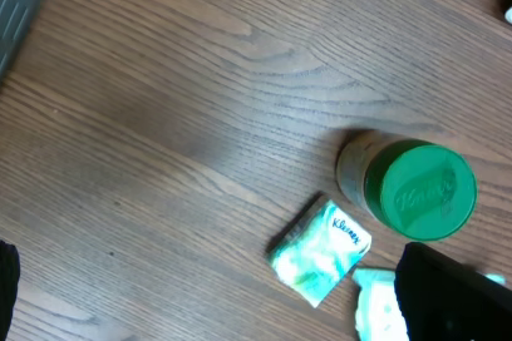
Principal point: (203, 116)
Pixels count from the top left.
What is the camera-relative position of the jar, in mm, with the axes x right, y down, z forward? (133, 41, 265)
